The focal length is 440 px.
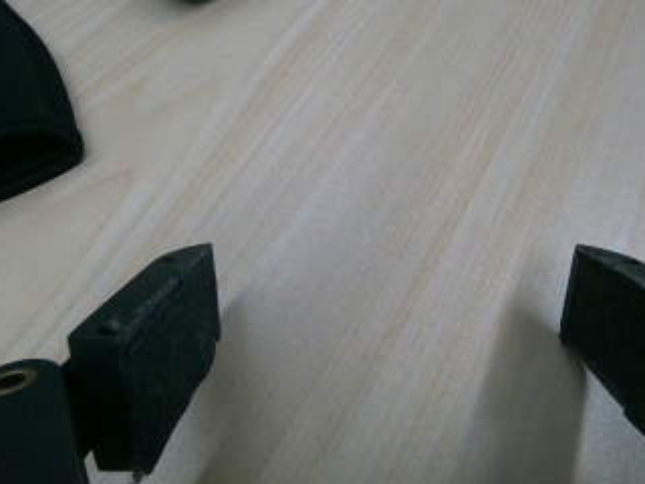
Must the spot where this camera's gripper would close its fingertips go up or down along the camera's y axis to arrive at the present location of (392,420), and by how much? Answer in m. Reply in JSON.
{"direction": "down", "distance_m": 0.033}

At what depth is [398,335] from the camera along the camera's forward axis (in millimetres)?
106

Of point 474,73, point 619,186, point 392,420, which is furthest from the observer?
point 474,73

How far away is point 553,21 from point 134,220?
0.158m

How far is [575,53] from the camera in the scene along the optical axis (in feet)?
0.479

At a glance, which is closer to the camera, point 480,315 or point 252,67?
point 480,315

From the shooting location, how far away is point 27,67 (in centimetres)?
13.5

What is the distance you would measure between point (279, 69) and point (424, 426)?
0.118m

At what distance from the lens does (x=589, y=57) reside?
145 millimetres

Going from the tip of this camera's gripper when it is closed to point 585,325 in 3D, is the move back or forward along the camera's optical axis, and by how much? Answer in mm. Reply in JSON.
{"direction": "back", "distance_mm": 29}

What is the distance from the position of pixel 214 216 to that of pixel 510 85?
104 millimetres

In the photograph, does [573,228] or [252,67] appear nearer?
[573,228]

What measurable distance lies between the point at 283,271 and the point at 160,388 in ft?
0.173

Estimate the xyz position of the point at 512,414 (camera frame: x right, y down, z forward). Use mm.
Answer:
(43, 39, 96)

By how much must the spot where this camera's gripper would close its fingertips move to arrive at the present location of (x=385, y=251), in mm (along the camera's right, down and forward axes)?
(-1, -5, 4)

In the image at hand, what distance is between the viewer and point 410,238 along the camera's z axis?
0.117m

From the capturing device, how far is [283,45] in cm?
15.4

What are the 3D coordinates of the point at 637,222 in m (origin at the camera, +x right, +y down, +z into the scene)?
(0.088, -0.005, 0.116)

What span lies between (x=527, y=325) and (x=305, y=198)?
0.221 ft

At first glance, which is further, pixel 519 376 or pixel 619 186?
pixel 619 186

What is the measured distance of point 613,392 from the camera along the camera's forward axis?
0.253ft

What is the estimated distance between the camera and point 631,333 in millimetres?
72

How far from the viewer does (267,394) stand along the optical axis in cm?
10.1

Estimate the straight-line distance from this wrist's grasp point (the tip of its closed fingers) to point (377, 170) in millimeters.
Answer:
32

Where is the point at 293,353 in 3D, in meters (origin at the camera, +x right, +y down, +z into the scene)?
(-0.007, 0.027, 0.105)

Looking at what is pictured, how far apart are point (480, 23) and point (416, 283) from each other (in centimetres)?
10.5

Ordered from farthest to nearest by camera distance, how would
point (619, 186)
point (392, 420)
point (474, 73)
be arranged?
point (474, 73) > point (619, 186) > point (392, 420)
